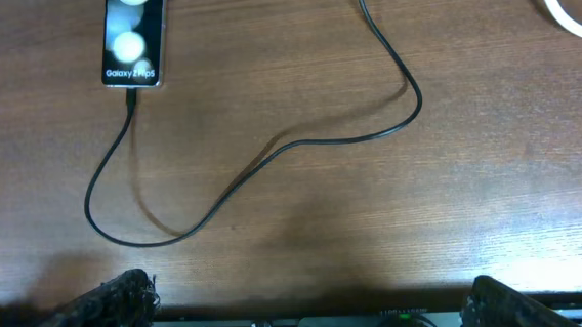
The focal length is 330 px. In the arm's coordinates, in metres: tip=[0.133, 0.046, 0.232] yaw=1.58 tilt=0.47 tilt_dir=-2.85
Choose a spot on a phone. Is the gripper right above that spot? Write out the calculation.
Phone: pixel (134, 18)
Going straight down, the gripper lands at: (346, 206)
Gap right in the image ≈ -0.235 m
Gap up in the image ≈ 0.202 m
Image right, in the arm's axes = (cos(yaw), sin(yaw)) = (cos(1.58), sin(1.58)) = (-0.009, 1.000)
Image up, in the arm's axes = (-sin(yaw), cos(yaw)) = (-1.000, -0.009)
Move = gap right × image right + gap up × image up = -0.235 × (-0.009, 1.000) + 0.202 × (-1.000, -0.009) = (-0.200, -0.237) m
Target = tip + move = (0.133, 0.046) + (-0.200, -0.237) = (-0.067, -0.191) m
Length of the move = √((-0.200)² + (-0.237)²) = 0.310 m
Lined up (within 0.02 m)? 0.310 ≥ 0.02, so no
